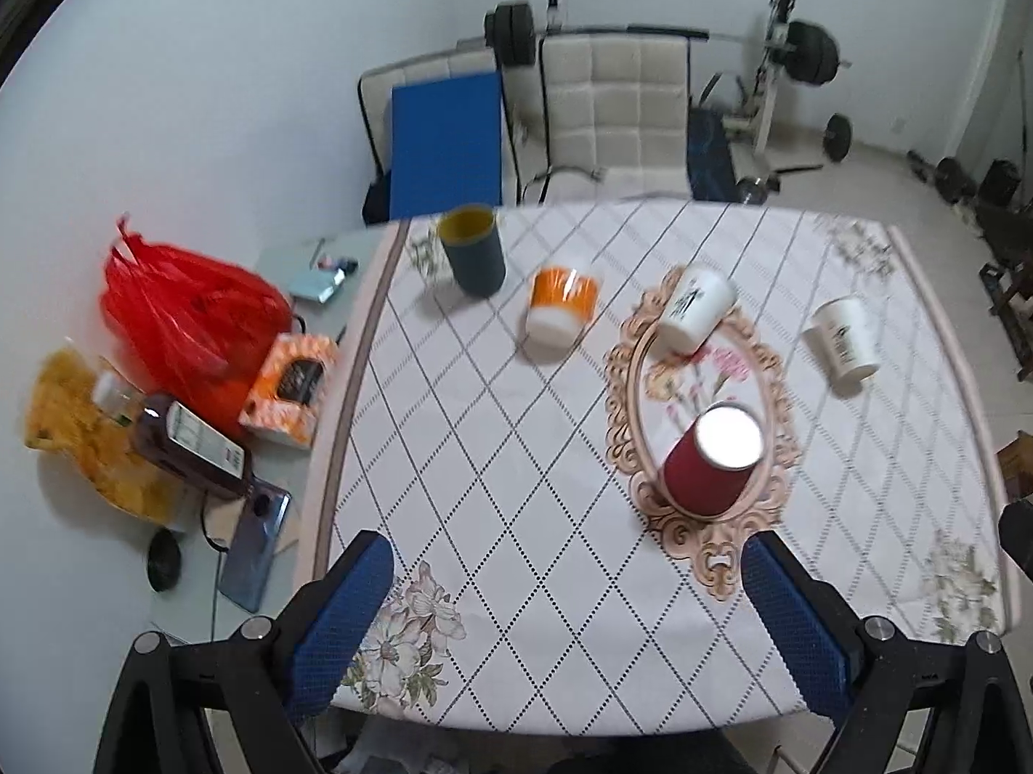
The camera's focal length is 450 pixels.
Question: If the image were rotated 180 degrees, which side of the orange-and-white cup at pixel (x=562, y=300) would the phone be on, left or right?
Answer: right

Question: In a mirror-image copy of the picture, is the red paper cup at pixel (x=709, y=473) farther left than the bottle at pixel (x=192, y=442)?
Answer: yes

Question: After rotating the image 360 degrees, is the red paper cup at pixel (x=709, y=473) on the left or right of the bottle at pixel (x=192, y=442)?
Answer: right

Question: Which one, the orange-and-white cup at pixel (x=562, y=300) or the phone, is not the leftmost of the two?
Answer: the orange-and-white cup

